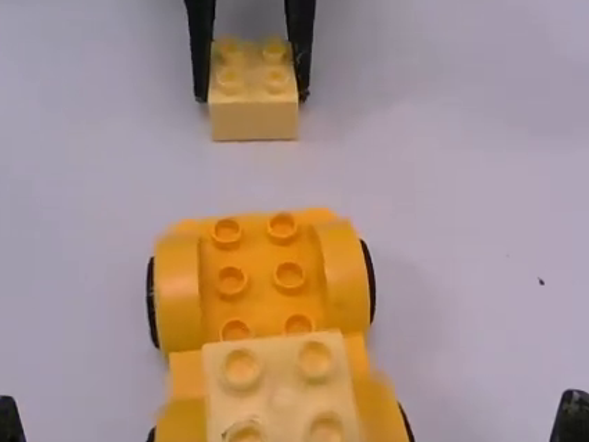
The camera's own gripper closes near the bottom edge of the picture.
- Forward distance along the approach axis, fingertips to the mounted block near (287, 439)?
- 8 mm from the fingertips.
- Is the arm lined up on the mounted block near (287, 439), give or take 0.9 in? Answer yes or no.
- yes
